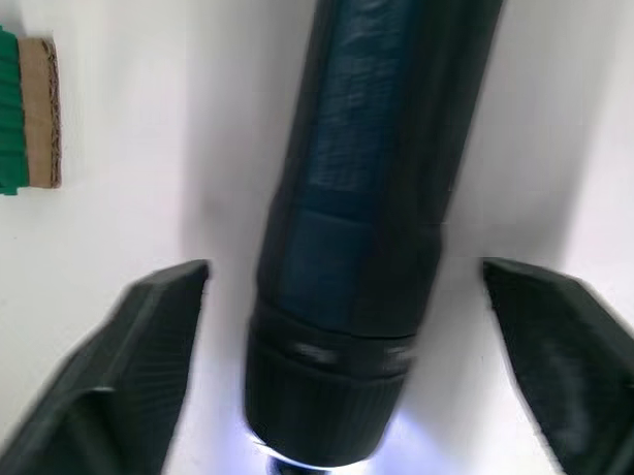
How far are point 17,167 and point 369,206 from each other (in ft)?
0.382

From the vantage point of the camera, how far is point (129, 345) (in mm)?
65

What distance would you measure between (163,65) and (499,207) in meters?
0.099

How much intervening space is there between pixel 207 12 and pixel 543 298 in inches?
4.24

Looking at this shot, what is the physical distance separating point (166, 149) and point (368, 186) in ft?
0.235

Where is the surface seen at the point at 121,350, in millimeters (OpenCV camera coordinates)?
(-30, 18, 64)

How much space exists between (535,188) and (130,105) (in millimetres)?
114

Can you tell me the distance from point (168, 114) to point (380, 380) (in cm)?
9.2

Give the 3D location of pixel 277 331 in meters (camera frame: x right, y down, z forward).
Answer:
(-0.008, 0.020, 0.085)

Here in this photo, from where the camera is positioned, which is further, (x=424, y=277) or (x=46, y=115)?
(x=46, y=115)

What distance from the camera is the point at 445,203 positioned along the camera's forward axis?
0.081 meters

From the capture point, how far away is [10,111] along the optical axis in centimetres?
12.4

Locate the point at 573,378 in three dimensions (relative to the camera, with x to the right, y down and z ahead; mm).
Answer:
(42, 23, 67)

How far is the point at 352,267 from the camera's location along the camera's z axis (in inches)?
3.05

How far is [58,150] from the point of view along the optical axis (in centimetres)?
13.0

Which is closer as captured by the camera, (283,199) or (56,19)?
(283,199)

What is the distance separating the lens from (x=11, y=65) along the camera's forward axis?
0.407 ft

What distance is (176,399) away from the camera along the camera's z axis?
0.084 m

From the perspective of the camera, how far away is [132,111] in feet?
0.398

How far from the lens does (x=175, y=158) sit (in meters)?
0.119
